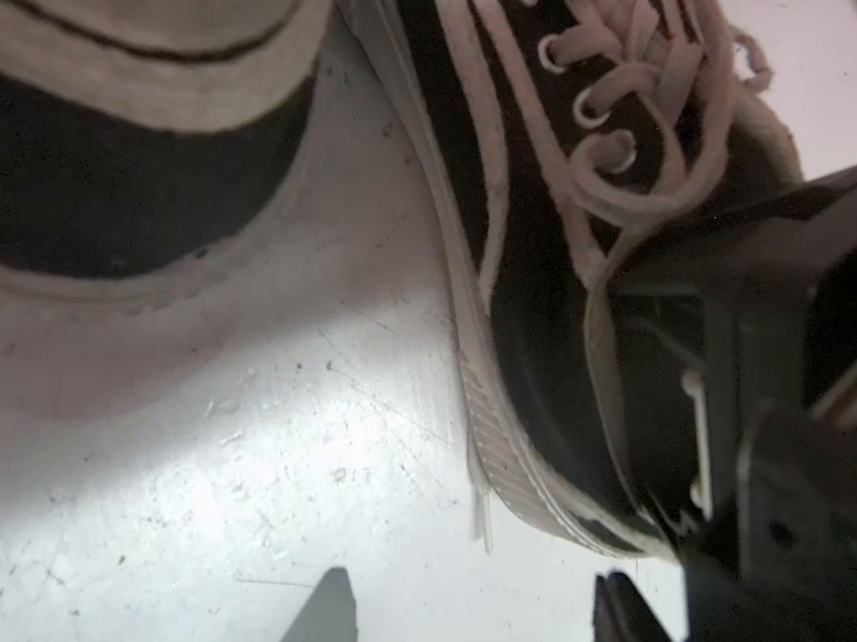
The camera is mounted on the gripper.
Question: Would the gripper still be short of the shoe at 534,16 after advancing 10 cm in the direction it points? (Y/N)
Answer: N

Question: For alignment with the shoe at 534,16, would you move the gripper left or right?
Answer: That's right.

